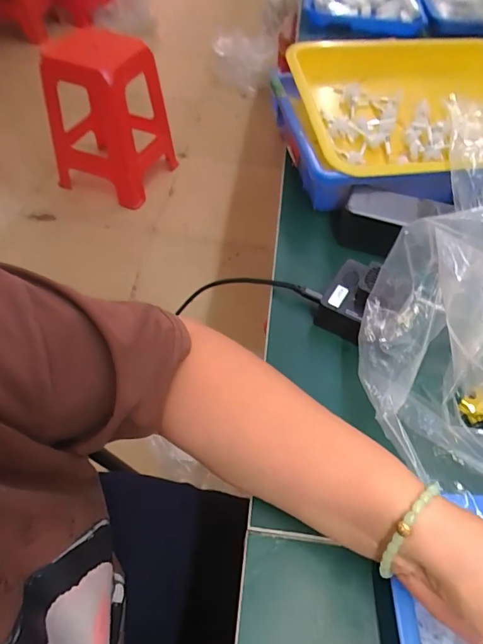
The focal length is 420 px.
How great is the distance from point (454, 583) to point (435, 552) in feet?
0.047

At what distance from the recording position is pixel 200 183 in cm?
172.7

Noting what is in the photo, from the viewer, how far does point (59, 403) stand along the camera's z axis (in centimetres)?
23.9

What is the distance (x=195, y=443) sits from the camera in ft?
0.992

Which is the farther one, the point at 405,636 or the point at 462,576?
the point at 405,636

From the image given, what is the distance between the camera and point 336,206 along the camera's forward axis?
19.62 inches

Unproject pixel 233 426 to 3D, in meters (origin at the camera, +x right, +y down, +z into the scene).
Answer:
(-0.005, 0.071, 0.284)

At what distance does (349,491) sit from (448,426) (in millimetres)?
130

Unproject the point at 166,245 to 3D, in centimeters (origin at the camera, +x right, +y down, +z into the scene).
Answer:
(-28.5, -29.0, 159.1)

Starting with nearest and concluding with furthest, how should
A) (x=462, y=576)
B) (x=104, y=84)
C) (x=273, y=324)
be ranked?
1. (x=462, y=576)
2. (x=273, y=324)
3. (x=104, y=84)

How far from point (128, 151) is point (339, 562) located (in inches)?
59.94

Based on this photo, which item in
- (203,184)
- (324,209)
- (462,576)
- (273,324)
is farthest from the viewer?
(203,184)

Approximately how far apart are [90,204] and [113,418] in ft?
5.066

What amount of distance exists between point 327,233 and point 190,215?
1.370 meters

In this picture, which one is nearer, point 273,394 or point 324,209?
point 273,394

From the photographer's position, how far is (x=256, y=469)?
277mm

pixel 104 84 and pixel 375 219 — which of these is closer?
pixel 375 219

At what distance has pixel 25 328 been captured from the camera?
8.72 inches

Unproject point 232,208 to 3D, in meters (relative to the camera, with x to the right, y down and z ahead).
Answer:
(-0.036, -0.475, 1.764)

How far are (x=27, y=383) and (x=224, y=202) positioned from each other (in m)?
1.620

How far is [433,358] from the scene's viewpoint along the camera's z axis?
0.353 metres

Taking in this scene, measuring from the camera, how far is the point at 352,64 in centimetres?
60.8

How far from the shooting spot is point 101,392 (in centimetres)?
25.6
